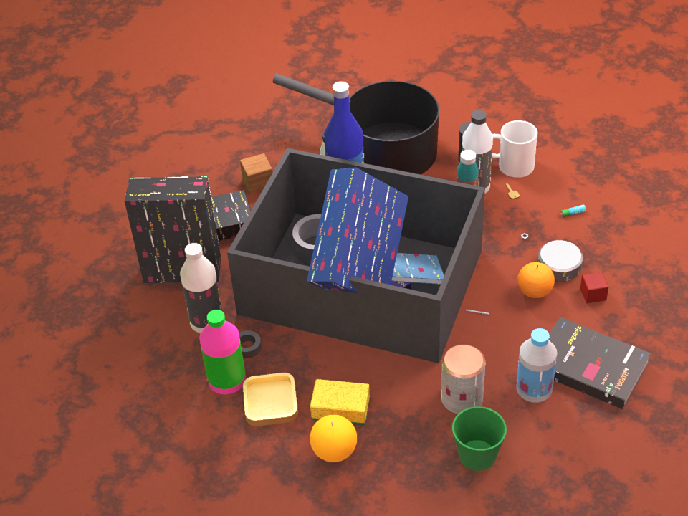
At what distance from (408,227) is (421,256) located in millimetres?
78

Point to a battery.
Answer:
[572, 211]

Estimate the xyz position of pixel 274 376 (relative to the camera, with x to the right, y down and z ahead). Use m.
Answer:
(-0.126, 0.213, 2.182)

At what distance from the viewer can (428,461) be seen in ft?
6.762

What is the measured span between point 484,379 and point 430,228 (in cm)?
40.7

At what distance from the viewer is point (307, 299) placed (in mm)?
2207

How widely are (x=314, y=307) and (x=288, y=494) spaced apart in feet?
1.181

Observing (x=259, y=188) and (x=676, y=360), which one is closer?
(x=676, y=360)

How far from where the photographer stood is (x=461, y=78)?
2.791 metres

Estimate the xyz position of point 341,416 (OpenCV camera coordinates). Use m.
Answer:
(-0.004, 0.269, 2.057)

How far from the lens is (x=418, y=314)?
213.3cm

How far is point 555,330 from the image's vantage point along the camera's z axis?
7.275 ft

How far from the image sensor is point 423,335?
2167 mm

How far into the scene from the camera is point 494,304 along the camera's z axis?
2303 mm

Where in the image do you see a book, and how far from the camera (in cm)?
(596, 362), 216.0 cm

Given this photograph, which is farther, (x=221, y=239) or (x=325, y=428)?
(x=221, y=239)

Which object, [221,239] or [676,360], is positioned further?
[221,239]

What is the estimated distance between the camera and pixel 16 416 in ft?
7.105

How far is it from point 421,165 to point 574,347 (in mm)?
567
